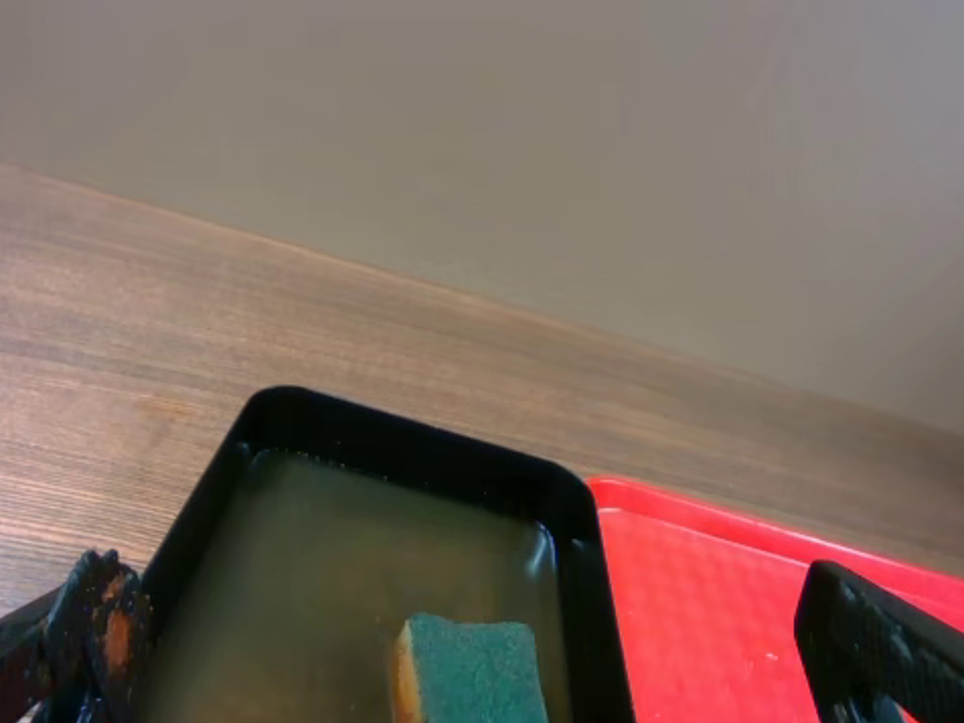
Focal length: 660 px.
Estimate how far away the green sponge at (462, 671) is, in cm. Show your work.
True size: about 5.5 cm
Edges: (395, 671), (537, 671)
Apparent size = 537 - 395 = 142 px
Distance from the camera = focal length * true size / apparent size = 660 * 5.5 / 142 = 25.6 cm
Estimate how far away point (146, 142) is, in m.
0.531
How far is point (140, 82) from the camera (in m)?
0.507
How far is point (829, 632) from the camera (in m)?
0.087
